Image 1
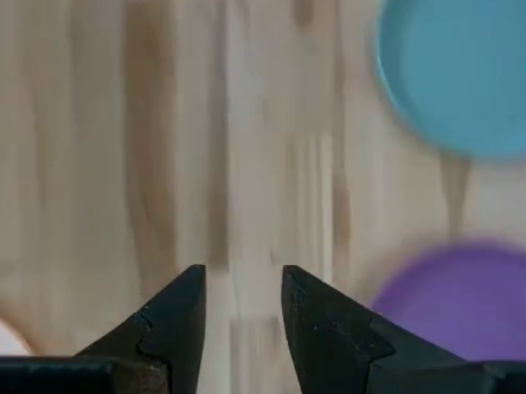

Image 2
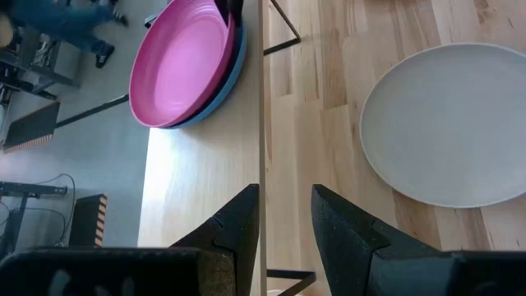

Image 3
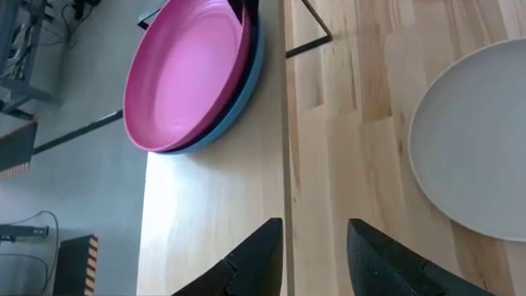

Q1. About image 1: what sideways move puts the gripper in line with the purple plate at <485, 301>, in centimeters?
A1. 22.6 centimetres to the right.

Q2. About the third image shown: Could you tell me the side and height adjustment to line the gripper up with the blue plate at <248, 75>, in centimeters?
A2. 4.8 centimetres to the left and 3.8 centimetres up.

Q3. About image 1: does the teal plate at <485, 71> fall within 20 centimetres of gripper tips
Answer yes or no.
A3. No.

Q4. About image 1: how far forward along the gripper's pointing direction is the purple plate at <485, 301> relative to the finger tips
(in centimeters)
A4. 19.1 centimetres.

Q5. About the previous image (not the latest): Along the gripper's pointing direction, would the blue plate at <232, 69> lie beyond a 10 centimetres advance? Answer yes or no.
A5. Yes.

